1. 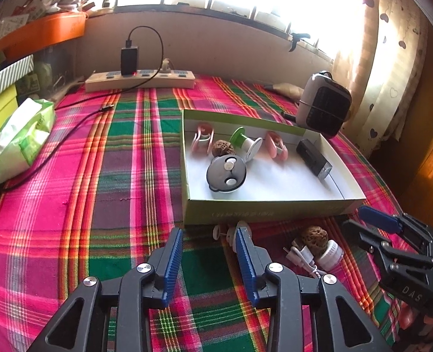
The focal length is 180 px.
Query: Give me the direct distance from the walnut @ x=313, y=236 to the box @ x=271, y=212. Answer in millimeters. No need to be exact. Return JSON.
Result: {"estimate_mm": 46}
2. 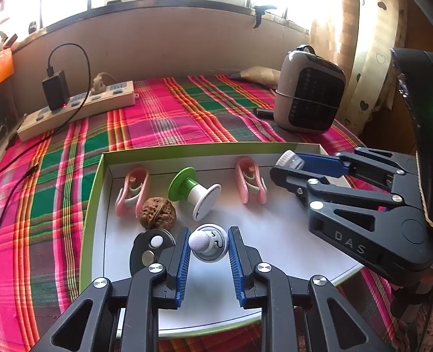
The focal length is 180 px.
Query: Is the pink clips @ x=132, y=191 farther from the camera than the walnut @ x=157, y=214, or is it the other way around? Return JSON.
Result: {"estimate": "pink clips"}
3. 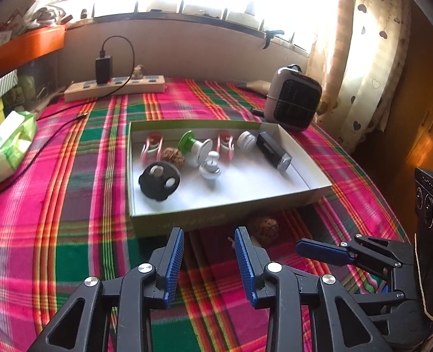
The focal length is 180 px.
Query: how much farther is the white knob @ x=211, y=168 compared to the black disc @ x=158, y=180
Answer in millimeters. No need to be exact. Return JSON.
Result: {"estimate_mm": 34}
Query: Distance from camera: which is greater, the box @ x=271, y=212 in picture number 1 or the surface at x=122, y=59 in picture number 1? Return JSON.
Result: {"estimate": "surface at x=122, y=59 in picture number 1"}
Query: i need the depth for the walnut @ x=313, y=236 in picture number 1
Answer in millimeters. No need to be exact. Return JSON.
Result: {"estimate_mm": 145}
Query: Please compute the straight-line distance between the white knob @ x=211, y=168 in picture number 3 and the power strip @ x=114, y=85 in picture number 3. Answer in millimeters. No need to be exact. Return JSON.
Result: {"estimate_mm": 330}
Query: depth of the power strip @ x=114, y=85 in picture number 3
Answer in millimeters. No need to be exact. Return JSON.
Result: {"estimate_mm": 337}
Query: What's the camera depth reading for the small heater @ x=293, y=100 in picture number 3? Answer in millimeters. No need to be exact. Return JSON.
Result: {"estimate_mm": 335}
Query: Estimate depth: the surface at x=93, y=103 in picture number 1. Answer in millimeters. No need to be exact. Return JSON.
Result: {"estimate_mm": 272}
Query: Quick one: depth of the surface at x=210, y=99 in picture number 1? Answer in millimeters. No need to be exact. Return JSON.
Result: {"estimate_mm": 360}
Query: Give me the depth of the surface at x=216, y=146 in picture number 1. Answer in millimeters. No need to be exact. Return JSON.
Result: {"estimate_mm": 204}
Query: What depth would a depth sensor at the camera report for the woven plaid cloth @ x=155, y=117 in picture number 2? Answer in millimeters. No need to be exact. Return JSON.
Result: {"estimate_mm": 261}
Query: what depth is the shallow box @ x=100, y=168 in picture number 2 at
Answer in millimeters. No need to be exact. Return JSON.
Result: {"estimate_mm": 136}
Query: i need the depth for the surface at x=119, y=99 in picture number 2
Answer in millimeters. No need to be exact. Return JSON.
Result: {"estimate_mm": 263}
